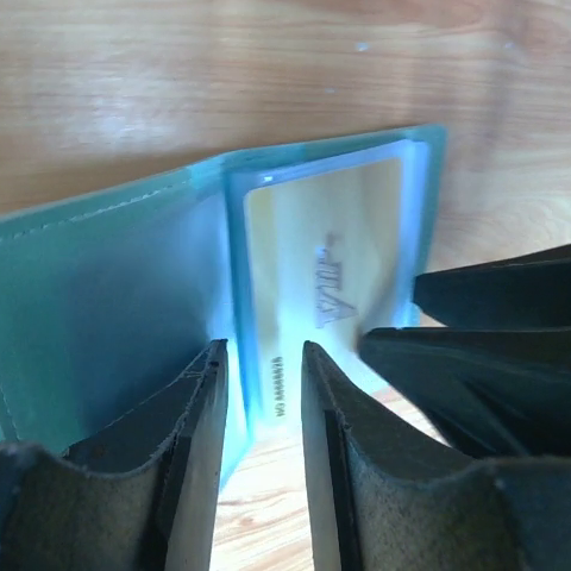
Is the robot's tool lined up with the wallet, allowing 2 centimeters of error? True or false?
False

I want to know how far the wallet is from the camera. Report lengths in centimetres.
12.6 centimeters

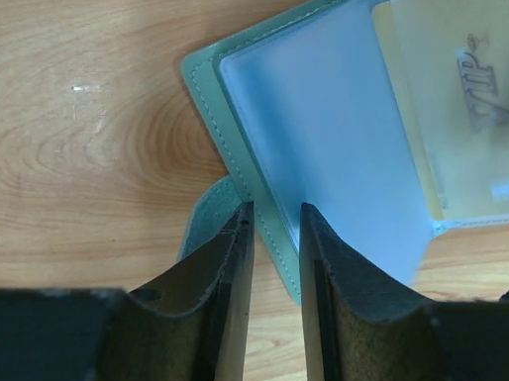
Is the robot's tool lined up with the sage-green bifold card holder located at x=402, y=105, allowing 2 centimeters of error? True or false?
False

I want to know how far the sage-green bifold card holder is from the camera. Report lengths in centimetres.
15.2 centimeters

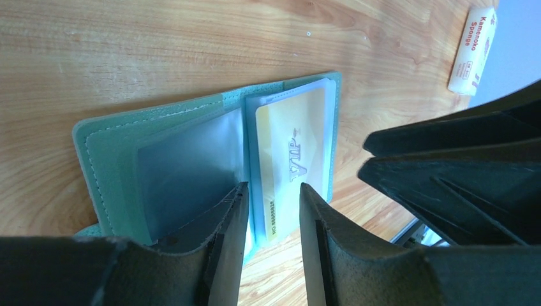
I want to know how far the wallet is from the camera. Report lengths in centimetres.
11.1 centimeters

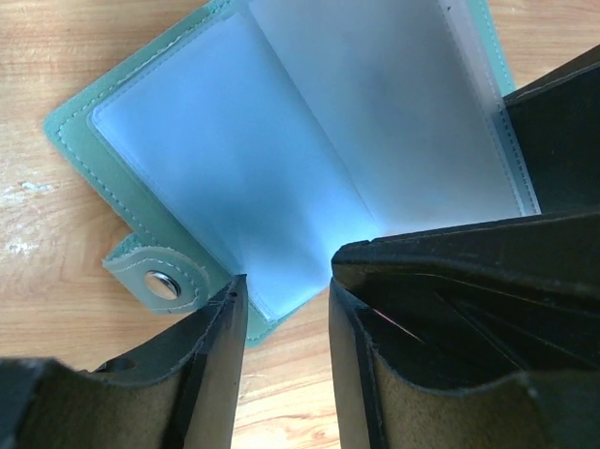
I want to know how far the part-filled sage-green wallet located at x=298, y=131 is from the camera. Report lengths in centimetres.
14.1 centimeters

